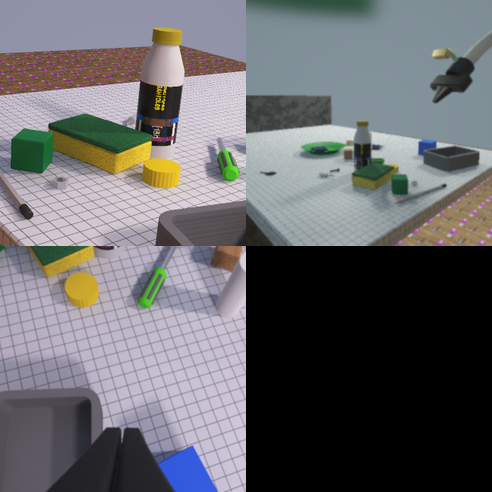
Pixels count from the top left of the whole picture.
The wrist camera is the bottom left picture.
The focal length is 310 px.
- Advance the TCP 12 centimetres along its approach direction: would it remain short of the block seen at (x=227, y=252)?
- yes
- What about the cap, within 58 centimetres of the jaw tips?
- yes
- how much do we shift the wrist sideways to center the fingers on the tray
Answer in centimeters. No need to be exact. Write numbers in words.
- left by ten centimetres
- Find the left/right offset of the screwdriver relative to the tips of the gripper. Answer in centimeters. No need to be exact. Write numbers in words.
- right by two centimetres
